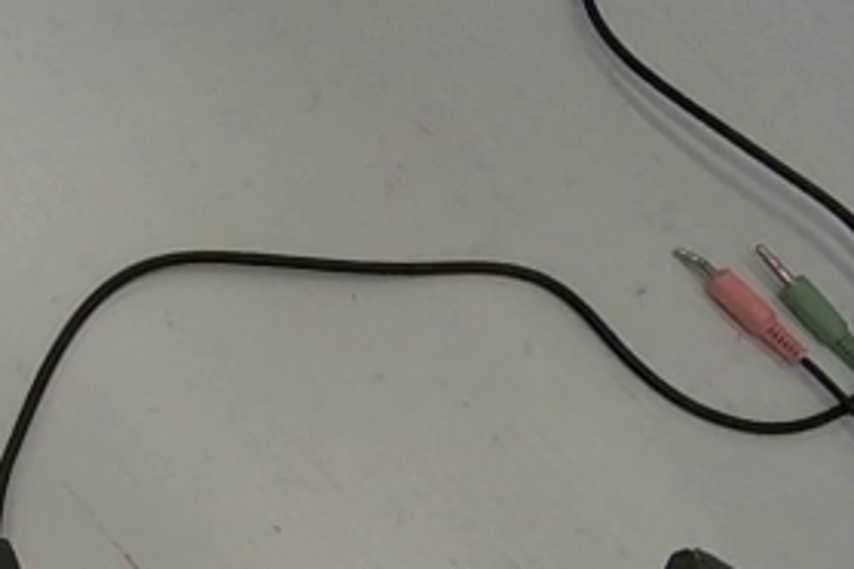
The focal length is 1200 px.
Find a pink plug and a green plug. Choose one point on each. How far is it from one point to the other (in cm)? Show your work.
Pink plug: pixel (733, 292), depth ≈ 33.6 cm
Green plug: pixel (806, 304), depth ≈ 33.8 cm
Gap across the image ≈ 2.2 cm
Depth gap = 33.8 − 33.6 = 0.2 cm
Straight-line distance = √(gap across the image² + depth gap²) = √(2.2² + 0.2²) = 2.2 cm
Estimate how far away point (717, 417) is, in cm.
32.9
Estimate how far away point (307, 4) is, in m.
0.356
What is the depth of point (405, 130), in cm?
34.7
